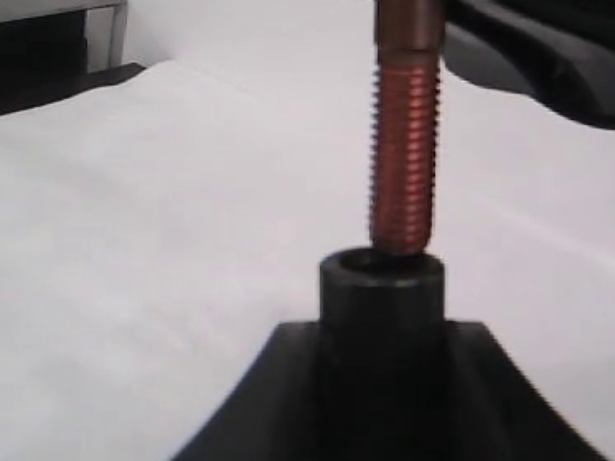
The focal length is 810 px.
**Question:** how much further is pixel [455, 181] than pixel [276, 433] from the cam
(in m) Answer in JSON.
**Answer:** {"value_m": 0.676}

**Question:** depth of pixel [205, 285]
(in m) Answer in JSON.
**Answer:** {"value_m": 0.555}

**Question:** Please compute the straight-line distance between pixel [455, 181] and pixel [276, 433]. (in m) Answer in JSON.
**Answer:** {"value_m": 0.695}

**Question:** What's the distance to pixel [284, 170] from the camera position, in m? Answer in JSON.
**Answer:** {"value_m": 0.721}

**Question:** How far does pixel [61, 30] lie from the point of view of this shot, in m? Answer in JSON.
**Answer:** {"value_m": 0.805}

